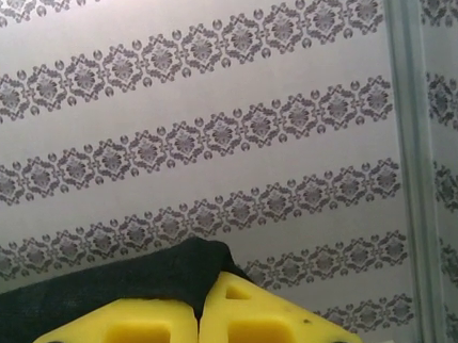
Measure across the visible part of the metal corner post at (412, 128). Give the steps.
Real size ≈ 4.0 cm
Opposite edges: (400, 130), (428, 127)
Size in the image = √((428 − 400)² + (130 − 127)²) = 28 px
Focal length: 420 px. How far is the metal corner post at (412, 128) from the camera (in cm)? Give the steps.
Depth = focal length × real size ÷ size in the image = 420 × 4.0 ÷ 28 = 60.0 cm
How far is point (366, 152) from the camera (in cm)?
65.7
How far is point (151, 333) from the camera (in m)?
0.072
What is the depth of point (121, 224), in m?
0.696
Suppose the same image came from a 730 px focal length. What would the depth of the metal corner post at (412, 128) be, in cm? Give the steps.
Depth = focal length × real size ÷ size in the image = 730 × 4.0 ÷ 28 = 104.3 cm
